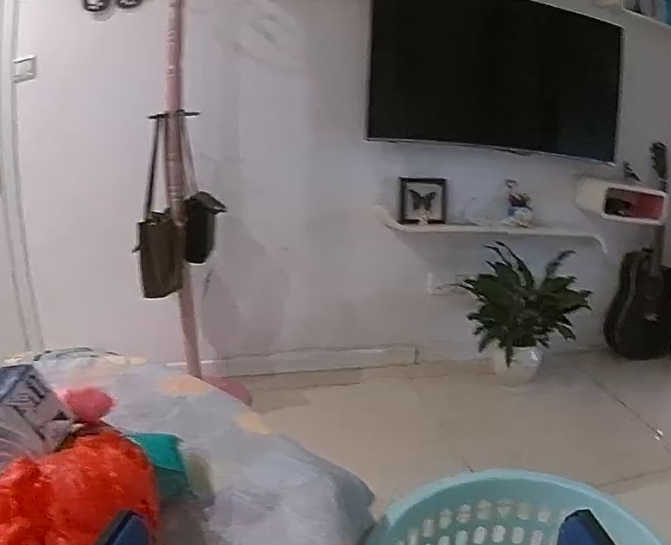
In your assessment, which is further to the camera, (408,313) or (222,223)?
(408,313)

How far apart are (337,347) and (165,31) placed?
4.503 ft

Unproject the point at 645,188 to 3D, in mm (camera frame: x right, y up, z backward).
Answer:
(1305, 417, -1980)

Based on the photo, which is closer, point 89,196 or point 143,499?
point 143,499

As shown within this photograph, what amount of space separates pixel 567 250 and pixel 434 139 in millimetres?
737

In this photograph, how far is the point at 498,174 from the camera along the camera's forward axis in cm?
200.0

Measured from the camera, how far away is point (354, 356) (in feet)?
6.87

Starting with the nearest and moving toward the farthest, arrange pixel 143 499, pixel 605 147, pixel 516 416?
pixel 143 499 < pixel 516 416 < pixel 605 147

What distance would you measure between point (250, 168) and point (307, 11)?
603mm

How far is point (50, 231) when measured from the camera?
5.811ft

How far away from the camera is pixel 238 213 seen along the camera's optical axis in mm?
1880

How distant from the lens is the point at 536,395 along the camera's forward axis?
1885 mm

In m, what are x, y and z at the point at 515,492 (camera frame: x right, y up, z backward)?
(0.170, -0.203, -0.446)

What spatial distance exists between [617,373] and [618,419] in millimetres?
407

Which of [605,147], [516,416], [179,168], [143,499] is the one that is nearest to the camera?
[143,499]

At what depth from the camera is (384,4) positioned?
169.4 cm

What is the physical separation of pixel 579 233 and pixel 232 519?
82.24 inches

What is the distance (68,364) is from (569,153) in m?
1.98

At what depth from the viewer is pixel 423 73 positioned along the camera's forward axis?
5.851 feet

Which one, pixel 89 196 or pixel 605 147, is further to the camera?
pixel 605 147

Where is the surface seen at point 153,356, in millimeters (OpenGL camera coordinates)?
(-714, -306, -1969)

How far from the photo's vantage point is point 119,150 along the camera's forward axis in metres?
1.74

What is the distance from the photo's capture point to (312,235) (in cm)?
194.7
